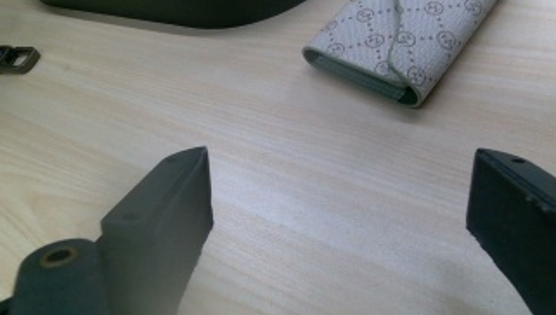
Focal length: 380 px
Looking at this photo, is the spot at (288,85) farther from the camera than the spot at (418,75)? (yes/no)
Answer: Yes
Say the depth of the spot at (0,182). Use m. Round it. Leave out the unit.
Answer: 0.22
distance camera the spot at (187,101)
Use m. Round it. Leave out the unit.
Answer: 0.21
